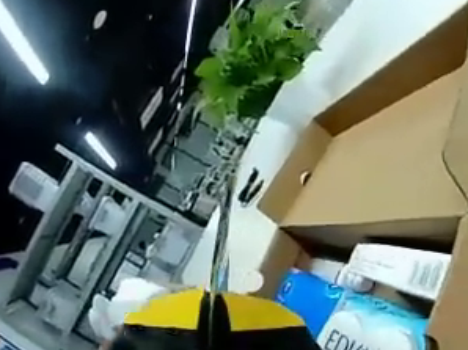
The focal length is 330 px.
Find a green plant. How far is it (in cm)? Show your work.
Position in the image: (266, 49)
Edge pixels: (227, 37), (282, 85)
Apparent size = sqrt((282 - 227)**2 + (85 - 37)**2) = 73 px
Real size ~ 17.8 cm
Depth = focal length * real size / apparent size = 330 * 17.8 / 73 = 80.5 cm
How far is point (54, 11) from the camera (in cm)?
248.1
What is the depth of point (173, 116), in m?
5.637
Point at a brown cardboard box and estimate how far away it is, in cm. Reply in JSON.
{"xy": [388, 167], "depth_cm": 23.5}
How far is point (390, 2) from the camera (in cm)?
62.9
